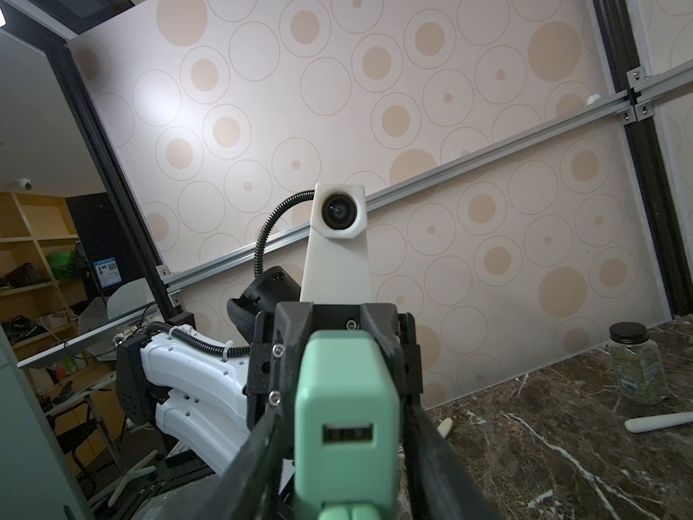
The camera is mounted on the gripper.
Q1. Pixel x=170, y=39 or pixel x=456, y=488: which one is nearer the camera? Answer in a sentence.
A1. Pixel x=456, y=488 is closer to the camera.

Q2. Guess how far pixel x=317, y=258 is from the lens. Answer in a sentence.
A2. It's about 185 millimetres away.

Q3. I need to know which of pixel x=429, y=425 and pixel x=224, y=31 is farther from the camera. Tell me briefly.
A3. Probably pixel x=224, y=31.

